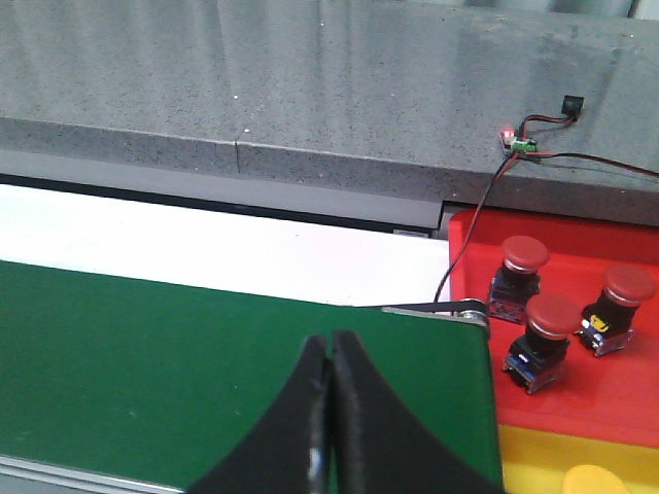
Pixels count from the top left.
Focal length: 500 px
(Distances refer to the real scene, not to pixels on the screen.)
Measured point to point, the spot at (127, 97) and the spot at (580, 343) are 54.2 cm apart.
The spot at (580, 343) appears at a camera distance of 44.0 cm.
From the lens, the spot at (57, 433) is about 29.7 cm away.
